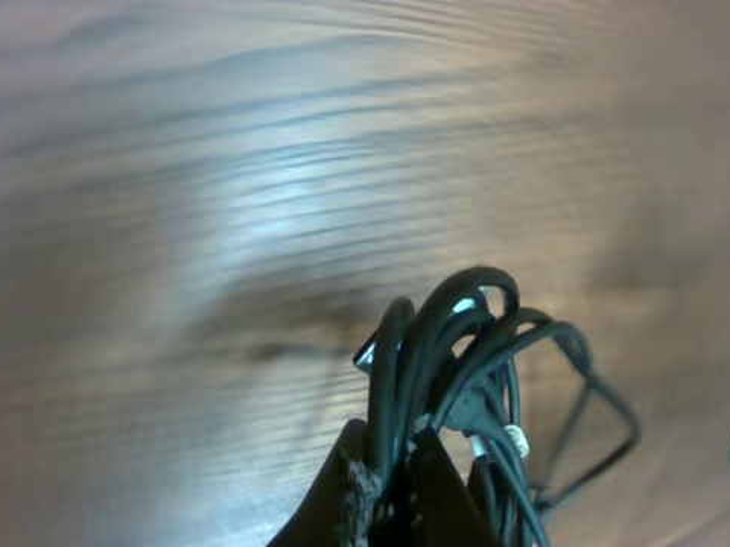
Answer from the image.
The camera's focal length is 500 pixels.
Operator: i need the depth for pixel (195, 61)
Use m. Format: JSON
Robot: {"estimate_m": 0.185}
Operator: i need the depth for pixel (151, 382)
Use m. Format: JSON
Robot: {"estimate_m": 0.192}
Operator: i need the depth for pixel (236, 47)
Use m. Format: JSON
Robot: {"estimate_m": 0.189}
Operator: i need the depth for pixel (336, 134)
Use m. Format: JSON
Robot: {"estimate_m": 0.205}
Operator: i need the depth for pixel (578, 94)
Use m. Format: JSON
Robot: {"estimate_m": 0.244}
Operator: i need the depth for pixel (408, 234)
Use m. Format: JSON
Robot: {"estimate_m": 0.220}
